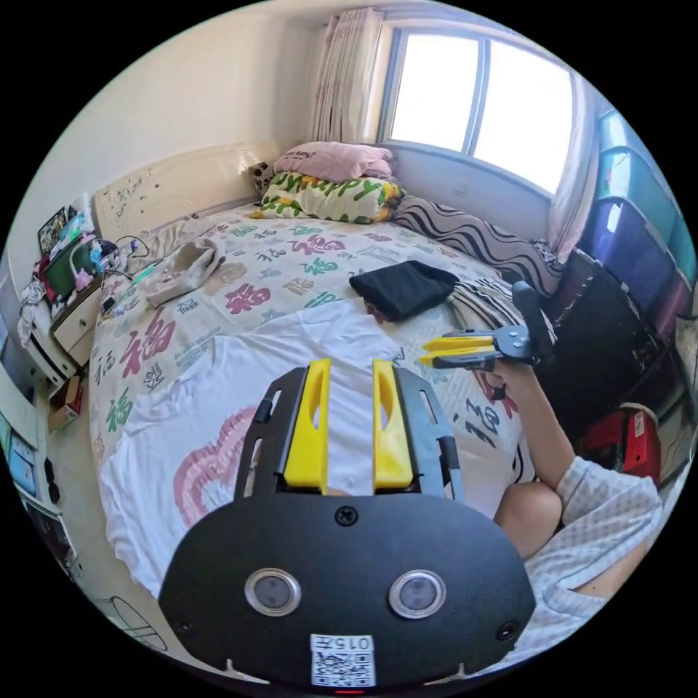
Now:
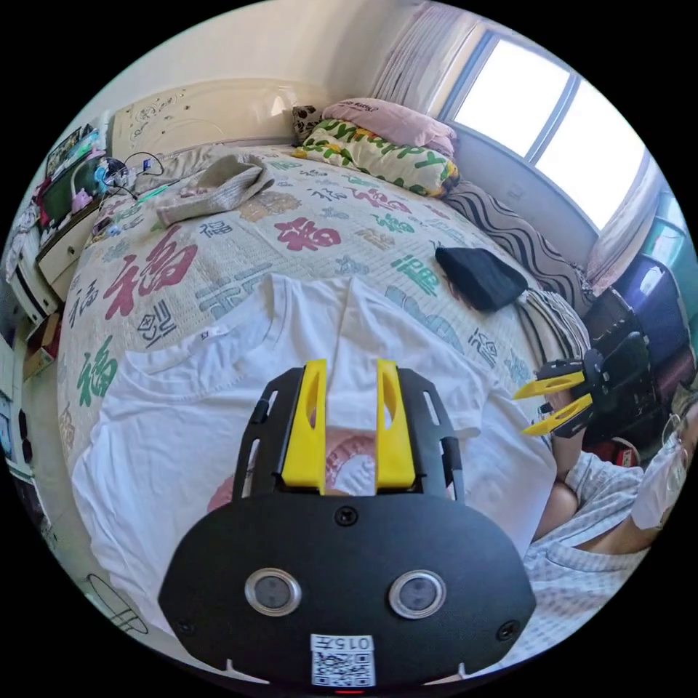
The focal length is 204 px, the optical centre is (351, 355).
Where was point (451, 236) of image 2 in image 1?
[381, 258]
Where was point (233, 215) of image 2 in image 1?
[199, 292]
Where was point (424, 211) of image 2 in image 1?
[360, 242]
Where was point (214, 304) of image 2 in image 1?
[184, 361]
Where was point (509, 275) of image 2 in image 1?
[434, 278]
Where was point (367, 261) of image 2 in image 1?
[285, 308]
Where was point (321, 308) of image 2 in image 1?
[245, 353]
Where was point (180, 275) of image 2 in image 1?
[166, 344]
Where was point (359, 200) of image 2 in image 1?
[296, 252]
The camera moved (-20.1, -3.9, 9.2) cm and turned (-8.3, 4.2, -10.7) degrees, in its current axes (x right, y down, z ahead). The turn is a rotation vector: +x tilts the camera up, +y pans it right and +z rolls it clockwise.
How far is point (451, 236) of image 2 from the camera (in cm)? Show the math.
Match in image 1: (381, 258)
Lens distortion: too large to triangulate
Depth ~ 58.2 cm
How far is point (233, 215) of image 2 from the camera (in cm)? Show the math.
Match in image 1: (199, 292)
Lens distortion: too large to triangulate
Depth ~ 35.9 cm
